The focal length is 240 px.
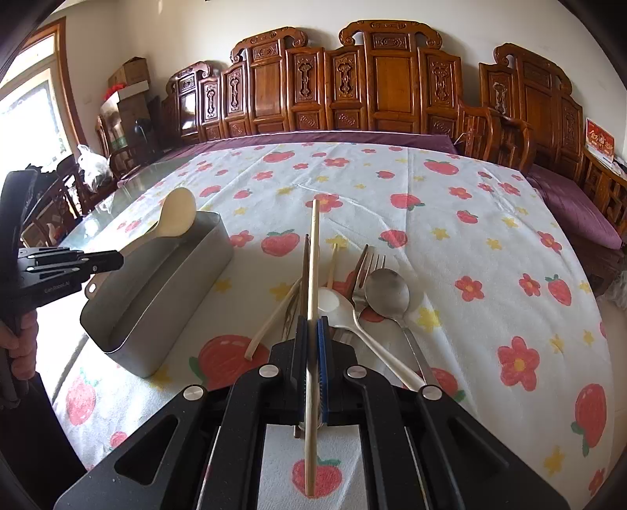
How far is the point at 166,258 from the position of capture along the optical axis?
316mm

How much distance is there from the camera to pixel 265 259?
28.9 centimetres

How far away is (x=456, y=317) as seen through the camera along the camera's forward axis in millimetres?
198

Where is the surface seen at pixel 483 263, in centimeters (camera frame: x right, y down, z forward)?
(20.7, -0.2, 23.9)

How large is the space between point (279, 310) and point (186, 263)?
0.106m

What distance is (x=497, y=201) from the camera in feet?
1.078

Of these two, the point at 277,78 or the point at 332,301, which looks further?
the point at 277,78

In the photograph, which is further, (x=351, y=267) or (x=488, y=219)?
(x=488, y=219)

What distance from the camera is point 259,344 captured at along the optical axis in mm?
209

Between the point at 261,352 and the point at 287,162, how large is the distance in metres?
0.447

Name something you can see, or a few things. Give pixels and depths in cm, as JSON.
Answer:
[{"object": "chopstick", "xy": [312, 275], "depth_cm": 14.8}]

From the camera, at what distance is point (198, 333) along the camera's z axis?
0.727 ft

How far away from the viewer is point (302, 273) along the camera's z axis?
26.2 cm

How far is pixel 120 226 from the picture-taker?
0.448 meters

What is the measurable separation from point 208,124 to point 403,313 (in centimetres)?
175.8

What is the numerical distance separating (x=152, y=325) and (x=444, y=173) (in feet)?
1.743

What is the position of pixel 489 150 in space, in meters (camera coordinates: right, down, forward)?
(0.506, -0.327, 0.494)

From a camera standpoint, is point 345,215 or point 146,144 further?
point 146,144
